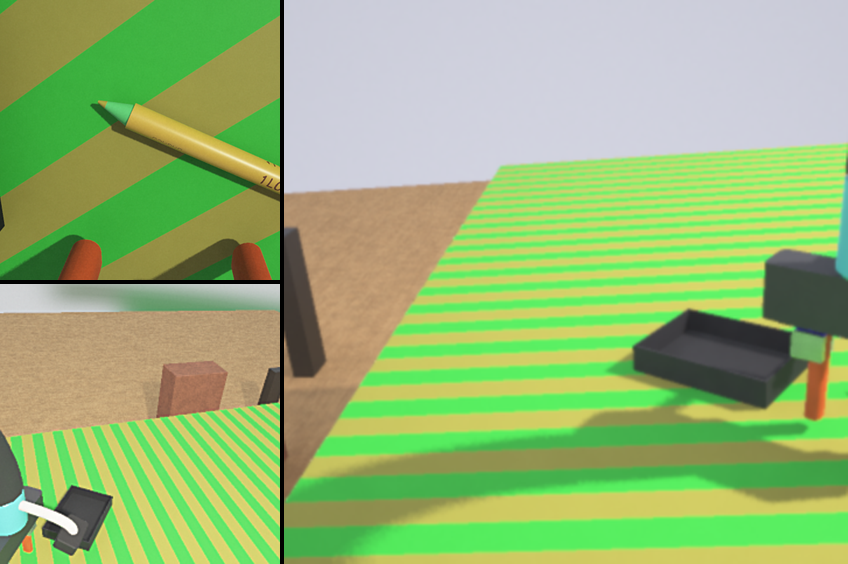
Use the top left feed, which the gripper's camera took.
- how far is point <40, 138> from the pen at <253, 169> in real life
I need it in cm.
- 8.7cm
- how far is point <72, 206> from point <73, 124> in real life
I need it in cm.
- 3.8cm
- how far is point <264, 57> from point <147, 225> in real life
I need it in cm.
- 8.7cm
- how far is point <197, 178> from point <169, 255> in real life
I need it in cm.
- 4.2cm
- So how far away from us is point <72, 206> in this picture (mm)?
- 153mm
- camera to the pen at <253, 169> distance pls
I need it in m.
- 0.125m
